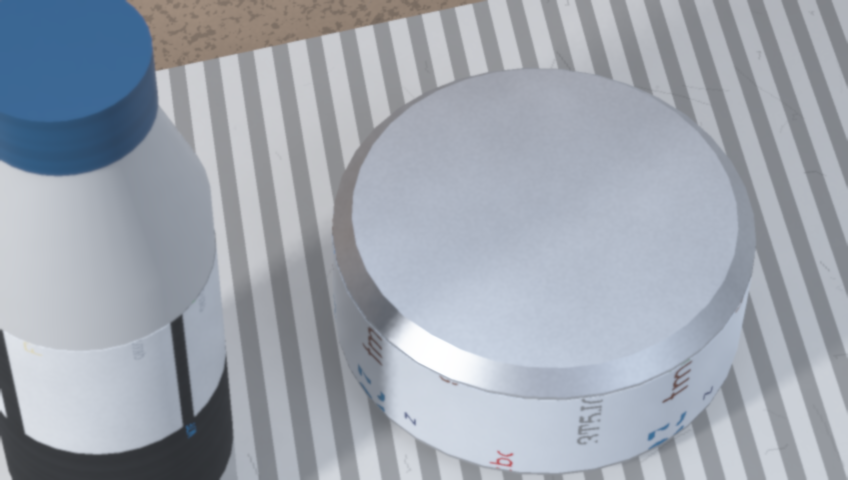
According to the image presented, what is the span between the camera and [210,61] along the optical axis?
538 mm

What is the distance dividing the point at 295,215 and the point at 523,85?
60 mm

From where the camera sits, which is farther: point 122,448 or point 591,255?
point 591,255

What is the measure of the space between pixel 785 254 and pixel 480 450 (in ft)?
0.292

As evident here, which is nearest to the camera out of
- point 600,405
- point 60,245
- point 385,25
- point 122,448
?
point 60,245

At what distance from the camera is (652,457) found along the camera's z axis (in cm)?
47.1

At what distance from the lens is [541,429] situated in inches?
17.76

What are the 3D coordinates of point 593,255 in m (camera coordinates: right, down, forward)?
(0.033, 0.003, 0.459)

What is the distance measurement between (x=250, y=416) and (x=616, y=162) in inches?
3.57

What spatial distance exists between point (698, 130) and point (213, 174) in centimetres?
10.9

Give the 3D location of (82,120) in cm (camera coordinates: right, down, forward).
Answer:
(-5.3, -1.8, 36.1)

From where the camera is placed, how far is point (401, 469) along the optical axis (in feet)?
1.538

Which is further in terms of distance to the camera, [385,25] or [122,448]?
[385,25]

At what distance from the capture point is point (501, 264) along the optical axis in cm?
45.7

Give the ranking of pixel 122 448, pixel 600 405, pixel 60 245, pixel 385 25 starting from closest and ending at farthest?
pixel 60 245 < pixel 122 448 < pixel 600 405 < pixel 385 25

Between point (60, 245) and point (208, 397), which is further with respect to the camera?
point (208, 397)

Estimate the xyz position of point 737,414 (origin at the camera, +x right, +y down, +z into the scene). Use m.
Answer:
(0.064, 0.036, 0.478)

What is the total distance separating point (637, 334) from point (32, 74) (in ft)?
0.451

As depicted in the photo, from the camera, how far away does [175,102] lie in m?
0.530

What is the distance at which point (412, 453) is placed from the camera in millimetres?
471

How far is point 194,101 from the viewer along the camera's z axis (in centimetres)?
53.0

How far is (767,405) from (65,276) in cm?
16.4

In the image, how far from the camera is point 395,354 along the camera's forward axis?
1.483 ft
